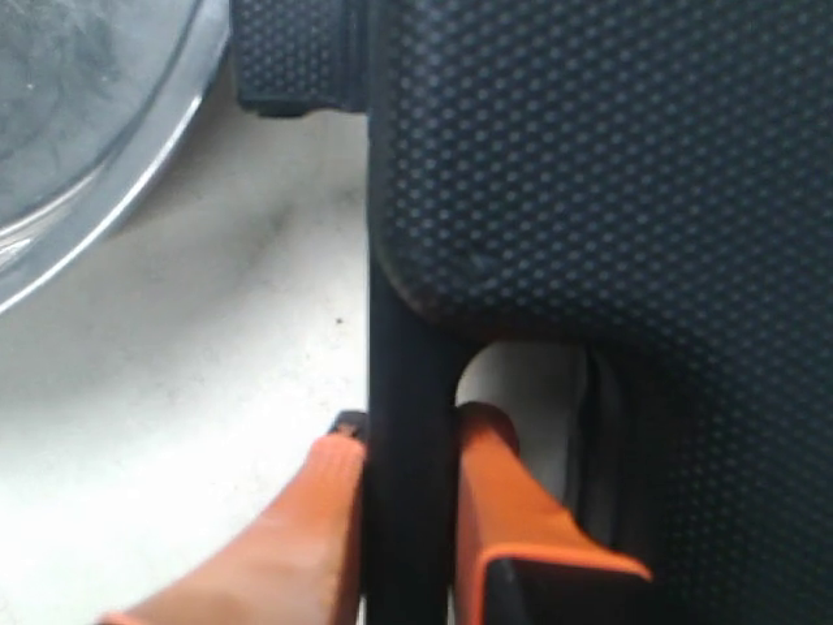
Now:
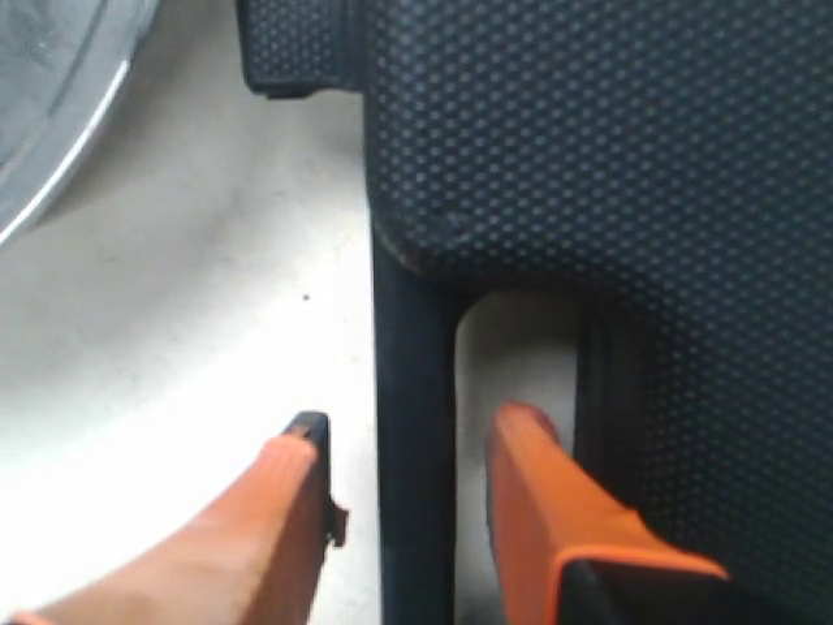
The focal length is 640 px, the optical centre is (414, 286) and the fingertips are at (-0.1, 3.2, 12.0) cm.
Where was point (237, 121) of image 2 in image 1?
[282, 153]
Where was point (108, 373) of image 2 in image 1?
[148, 389]
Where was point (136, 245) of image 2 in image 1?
[180, 267]
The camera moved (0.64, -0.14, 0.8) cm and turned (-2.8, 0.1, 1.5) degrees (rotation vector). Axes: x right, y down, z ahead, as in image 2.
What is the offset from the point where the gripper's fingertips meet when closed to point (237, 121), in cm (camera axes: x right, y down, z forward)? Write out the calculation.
Same point in image 1: (282, 153)
Lens distortion: small
Corrected for the turn = (282, 153) rotated by (2.8, -0.1, -1.5) degrees = (275, 124)
Shift in x = 275 − 237 = 38 px
Pixels from centre = 275 − 414 = -139 px
Depth = (focal length × move right − pixels from centre × move ahead) ÷ shift = (640 × 0.64 − (-139) × 0.8) ÷ 38 = (409.6 − (-111.2)) ÷ 38 = 520.8 ÷ 38 = 13.7 cm
Right of the camera = (x − centre x) × depth ÷ focal length = (237 − 414) × 13.7 ÷ 640 = -3.8 cm
Down from the camera = (y − centre y) × depth ÷ focal length = (121 − 286) × 13.7 ÷ 640 = -3.5 cm
Offset = (right, down, depth) − fingertips = (-3.8, -3.5, 13.7) − (-0.1, 3.2, 12.0) = (-3.7, -6.7, 1.7) cm
Is that point where the fingertips would close? no
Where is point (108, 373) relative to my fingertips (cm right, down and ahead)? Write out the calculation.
Same point in image 1: (148, 389)
Lens distortion: small
Corrected for the turn = (148, 389) rotated by (2.8, -0.1, -1.5) degrees = (151, 364)
Shift in x = 151 − 108 = 43 px
Pixels from centre = 151 − 414 = -263 px
Depth = (focal length × move right − pixels from centre × move ahead) ÷ shift = (640 × 0.64 − (-263) × 0.8) ÷ 43 = (409.6 − (-210.4)) ÷ 43 = 620 ÷ 43 = 14.4 cm
Right of the camera = (x − centre x) × depth ÷ focal length = (108 − 414) × 14.4 ÷ 640 = -6.9 cm
Down from the camera = (y − centre y) × depth ÷ focal length = (373 − 286) × 14.4 ÷ 640 = 2.0 cm
Offset = (right, down, depth) − fingertips = (-6.9, 2.0, 14.4) − (-0.1, 3.2, 12.0) = (-6.8, -1.2, 2.4) cm
Is that point where the fingertips would close? no
